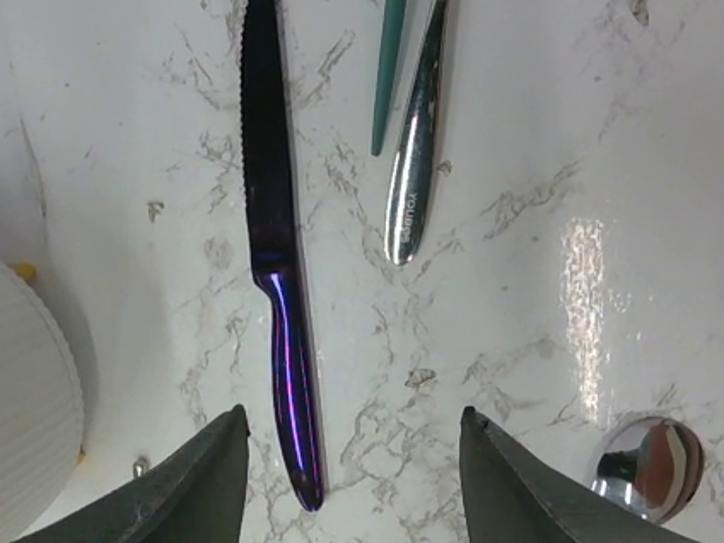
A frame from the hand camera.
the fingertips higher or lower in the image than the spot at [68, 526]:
higher
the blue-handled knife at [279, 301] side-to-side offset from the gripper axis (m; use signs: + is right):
-0.030
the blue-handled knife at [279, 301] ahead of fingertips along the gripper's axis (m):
0.103
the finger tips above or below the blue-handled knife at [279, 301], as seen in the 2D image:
below
